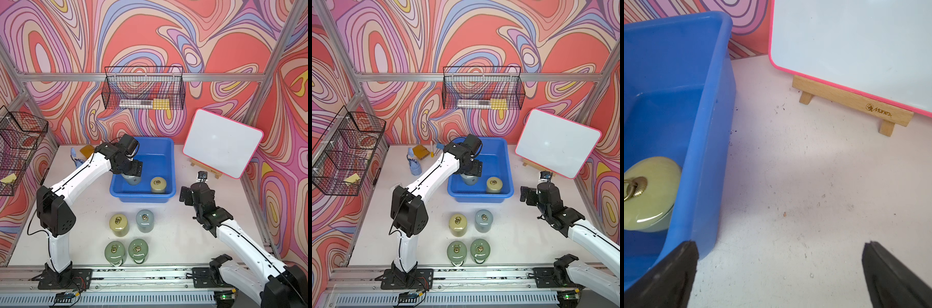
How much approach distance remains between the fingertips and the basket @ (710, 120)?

12.7 centimetres

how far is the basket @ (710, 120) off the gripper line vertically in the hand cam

3.3 centimetres up

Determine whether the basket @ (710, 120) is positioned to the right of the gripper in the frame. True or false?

false

